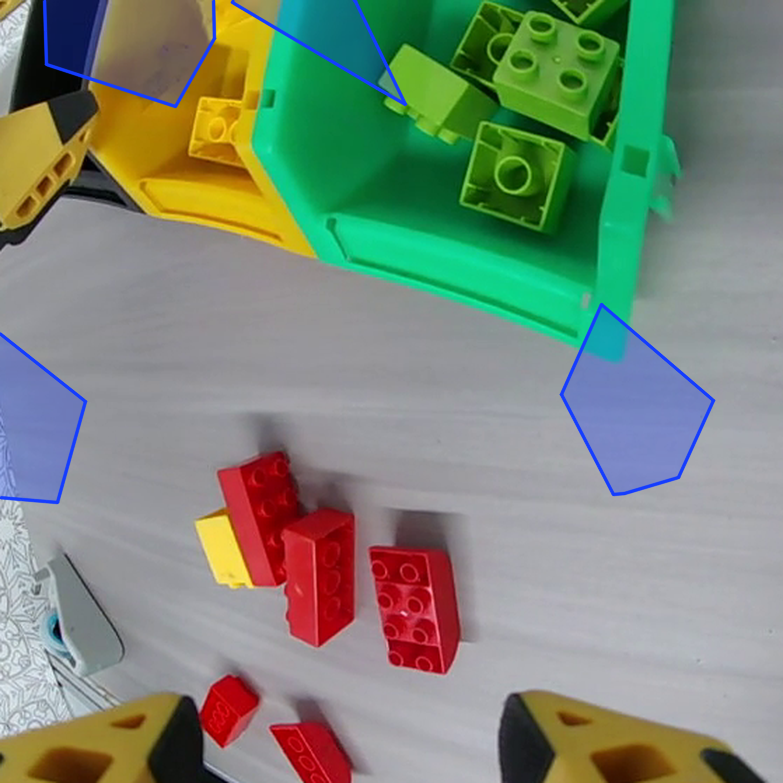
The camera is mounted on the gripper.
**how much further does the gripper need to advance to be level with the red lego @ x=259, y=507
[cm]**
~18.1cm

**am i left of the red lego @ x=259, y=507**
no

